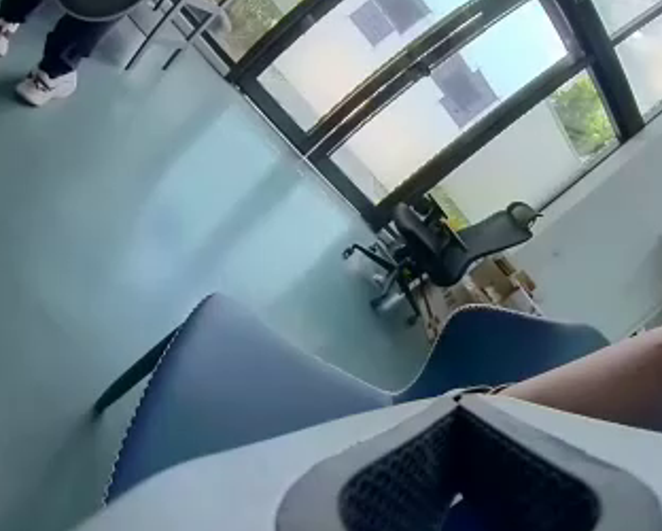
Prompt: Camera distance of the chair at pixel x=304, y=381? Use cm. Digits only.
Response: 49.2

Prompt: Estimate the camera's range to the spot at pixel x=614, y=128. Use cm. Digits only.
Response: 210.4

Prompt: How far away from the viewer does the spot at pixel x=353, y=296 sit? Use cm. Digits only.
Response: 185.2

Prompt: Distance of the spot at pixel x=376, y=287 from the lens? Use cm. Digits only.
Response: 215.3

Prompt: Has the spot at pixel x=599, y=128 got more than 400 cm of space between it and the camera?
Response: nope

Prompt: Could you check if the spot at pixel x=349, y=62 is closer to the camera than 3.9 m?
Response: yep

